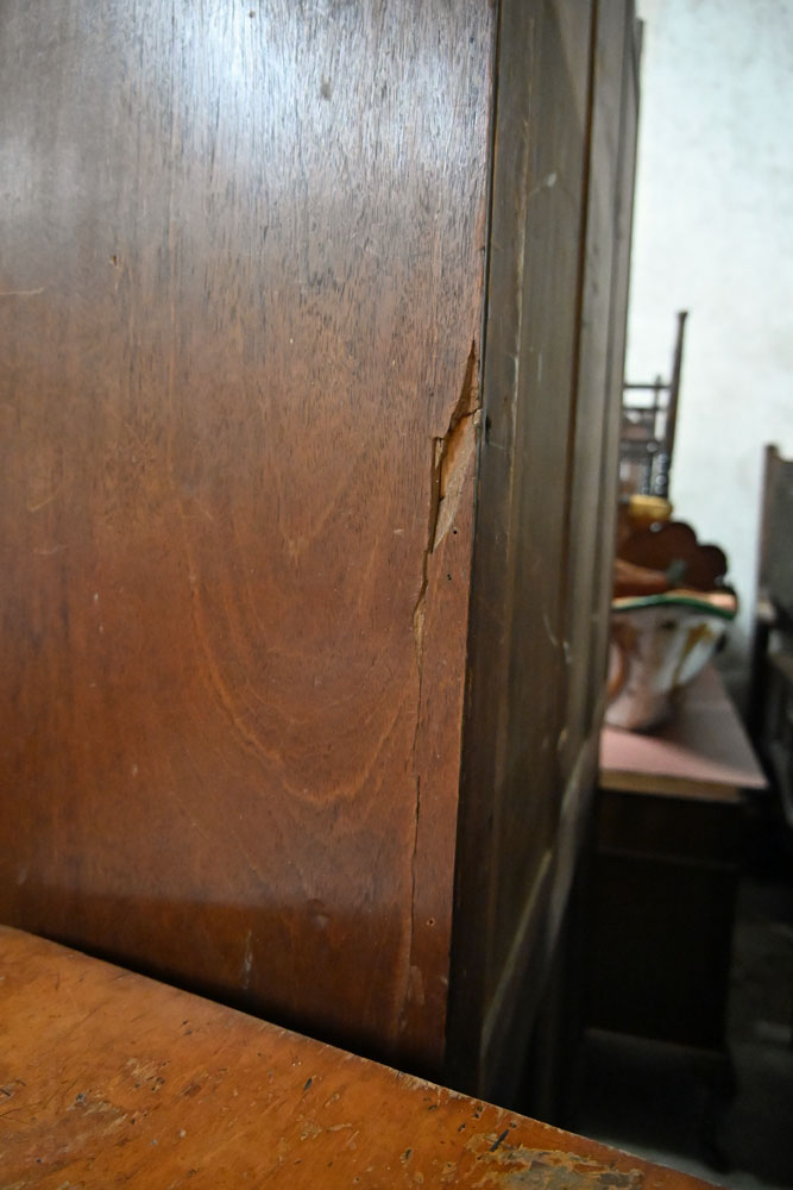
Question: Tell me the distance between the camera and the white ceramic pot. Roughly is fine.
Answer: 225 cm

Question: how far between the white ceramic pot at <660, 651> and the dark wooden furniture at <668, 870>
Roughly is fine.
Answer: 40 cm

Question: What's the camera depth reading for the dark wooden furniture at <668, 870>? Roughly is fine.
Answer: 221 cm

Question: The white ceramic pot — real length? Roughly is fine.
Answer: 32 cm

